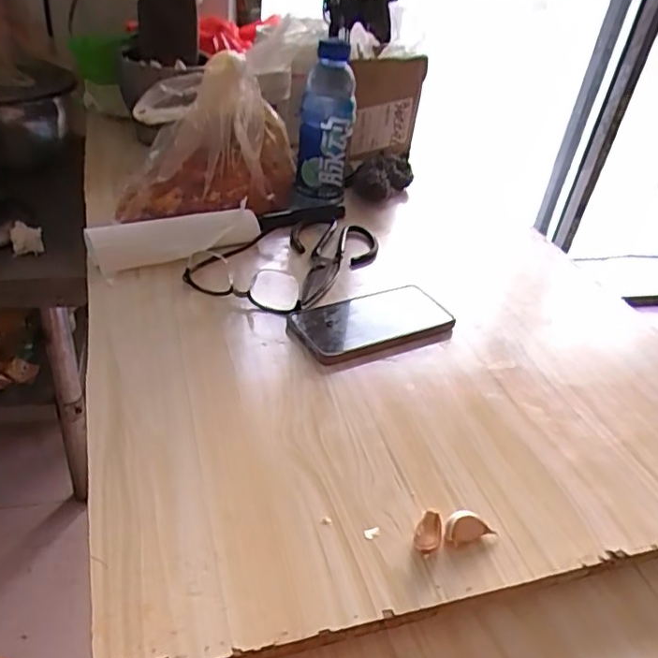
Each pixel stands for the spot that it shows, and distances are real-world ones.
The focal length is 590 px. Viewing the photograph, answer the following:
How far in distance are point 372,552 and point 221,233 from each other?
39.4 cm

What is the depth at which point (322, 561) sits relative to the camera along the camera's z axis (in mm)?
379

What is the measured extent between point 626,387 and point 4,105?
956 mm

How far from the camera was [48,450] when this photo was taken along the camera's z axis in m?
1.291

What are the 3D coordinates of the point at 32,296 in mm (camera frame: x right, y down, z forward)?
(-422, -46, 845)

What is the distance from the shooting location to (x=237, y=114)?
717 mm

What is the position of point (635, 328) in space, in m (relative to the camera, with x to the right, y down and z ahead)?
(1.088, -0.003, 2.111)

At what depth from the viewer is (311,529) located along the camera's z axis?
1.300 feet

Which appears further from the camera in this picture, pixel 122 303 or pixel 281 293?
pixel 281 293

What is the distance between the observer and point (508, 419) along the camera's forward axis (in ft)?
1.676

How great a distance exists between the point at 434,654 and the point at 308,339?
283 mm

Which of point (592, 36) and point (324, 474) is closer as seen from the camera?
point (324, 474)

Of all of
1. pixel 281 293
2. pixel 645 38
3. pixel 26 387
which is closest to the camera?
pixel 281 293

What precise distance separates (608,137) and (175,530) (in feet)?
5.836

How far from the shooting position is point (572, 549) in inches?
15.97

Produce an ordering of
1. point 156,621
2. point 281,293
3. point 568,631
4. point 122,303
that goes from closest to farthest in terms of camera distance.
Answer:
point 156,621, point 568,631, point 122,303, point 281,293

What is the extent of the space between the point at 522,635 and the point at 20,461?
1190mm

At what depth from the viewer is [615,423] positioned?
522 mm

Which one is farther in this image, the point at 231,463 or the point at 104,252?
the point at 104,252

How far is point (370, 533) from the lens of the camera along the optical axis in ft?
1.321

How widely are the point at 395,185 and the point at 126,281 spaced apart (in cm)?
42.3

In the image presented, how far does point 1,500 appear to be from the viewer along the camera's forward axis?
1216mm

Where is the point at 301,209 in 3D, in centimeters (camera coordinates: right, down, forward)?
(-3.5, -15.2, 75.8)
